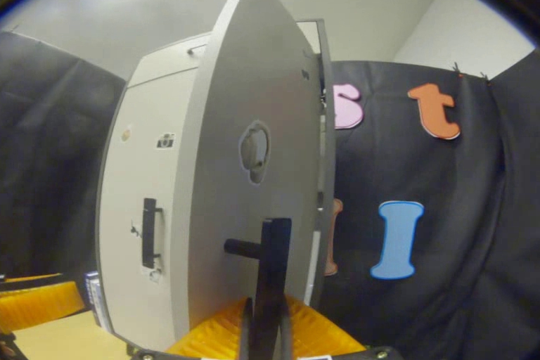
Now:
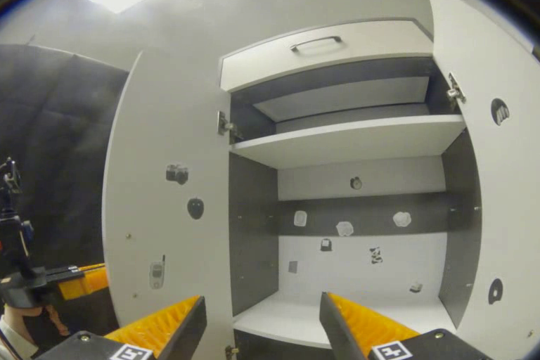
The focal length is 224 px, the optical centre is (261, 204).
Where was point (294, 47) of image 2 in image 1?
[190, 50]
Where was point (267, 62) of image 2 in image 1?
[167, 63]
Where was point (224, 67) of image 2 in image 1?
[140, 64]
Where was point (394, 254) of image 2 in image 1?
hidden
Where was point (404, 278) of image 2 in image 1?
hidden
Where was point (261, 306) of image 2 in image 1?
hidden
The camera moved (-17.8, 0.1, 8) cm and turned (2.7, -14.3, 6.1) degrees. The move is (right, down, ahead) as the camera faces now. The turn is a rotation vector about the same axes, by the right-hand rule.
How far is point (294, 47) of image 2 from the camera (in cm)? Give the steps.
Same point in image 1: (190, 50)
Lens distortion: too large to triangulate
Depth by eye ≈ 38.1 cm
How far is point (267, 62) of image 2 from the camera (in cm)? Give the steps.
Same point in image 1: (167, 63)
Lens distortion: too large to triangulate
Depth by eye ≈ 42.1 cm
